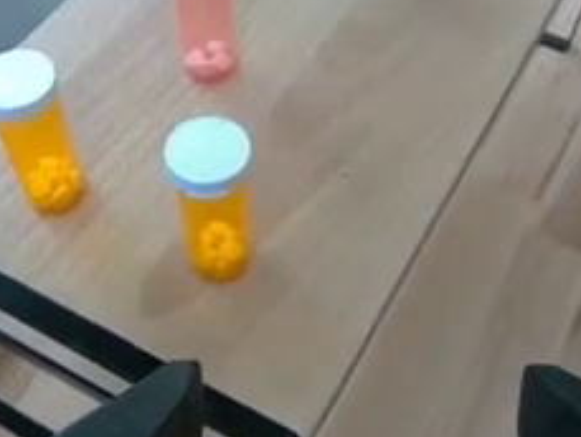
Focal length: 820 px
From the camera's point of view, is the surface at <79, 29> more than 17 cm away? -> yes
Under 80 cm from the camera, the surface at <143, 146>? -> yes
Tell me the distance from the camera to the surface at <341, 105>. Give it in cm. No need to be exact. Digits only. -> 35
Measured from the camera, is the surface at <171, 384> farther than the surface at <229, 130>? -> no
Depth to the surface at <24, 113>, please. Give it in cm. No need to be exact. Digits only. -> 27
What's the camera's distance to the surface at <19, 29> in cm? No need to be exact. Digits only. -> 178
